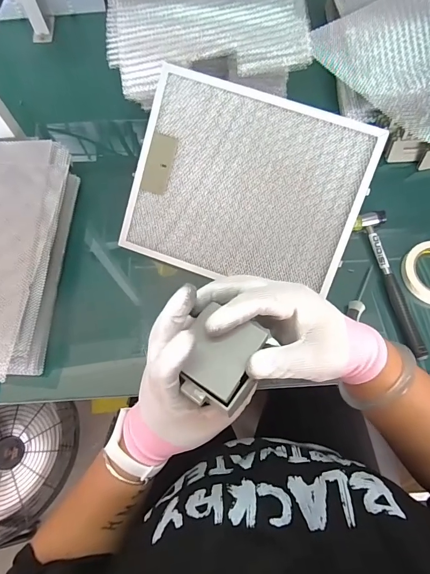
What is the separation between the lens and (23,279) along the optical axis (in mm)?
480

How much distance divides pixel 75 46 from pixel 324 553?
1.00m

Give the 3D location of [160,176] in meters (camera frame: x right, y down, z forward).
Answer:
(-0.084, -0.171, 0.538)

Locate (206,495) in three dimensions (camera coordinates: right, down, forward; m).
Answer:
(-0.007, 0.170, 0.282)

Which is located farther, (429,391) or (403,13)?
(403,13)

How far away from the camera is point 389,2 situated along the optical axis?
0.64m

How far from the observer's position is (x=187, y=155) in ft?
1.73

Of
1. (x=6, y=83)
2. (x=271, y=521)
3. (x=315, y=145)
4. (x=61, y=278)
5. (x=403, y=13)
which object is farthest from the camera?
(x=6, y=83)

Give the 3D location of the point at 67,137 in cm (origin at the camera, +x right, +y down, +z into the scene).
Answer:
(-39.0, -39.5, 91.5)

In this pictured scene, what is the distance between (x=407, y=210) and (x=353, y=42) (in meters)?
0.42

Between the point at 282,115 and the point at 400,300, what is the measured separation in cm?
32.6

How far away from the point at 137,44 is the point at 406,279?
54.0 centimetres

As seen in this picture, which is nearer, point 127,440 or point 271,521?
point 271,521

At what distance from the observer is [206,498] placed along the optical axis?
0.907 feet

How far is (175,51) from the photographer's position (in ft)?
1.68

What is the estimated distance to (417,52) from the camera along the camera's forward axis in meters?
0.60

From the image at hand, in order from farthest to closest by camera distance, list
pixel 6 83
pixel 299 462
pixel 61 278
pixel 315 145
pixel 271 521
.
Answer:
1. pixel 6 83
2. pixel 61 278
3. pixel 315 145
4. pixel 299 462
5. pixel 271 521

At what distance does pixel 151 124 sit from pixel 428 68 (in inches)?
18.69

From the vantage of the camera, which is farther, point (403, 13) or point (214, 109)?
point (403, 13)

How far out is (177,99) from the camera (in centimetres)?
51.2

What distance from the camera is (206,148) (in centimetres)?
52.2

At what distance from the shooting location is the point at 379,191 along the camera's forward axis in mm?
893

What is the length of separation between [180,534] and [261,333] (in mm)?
159
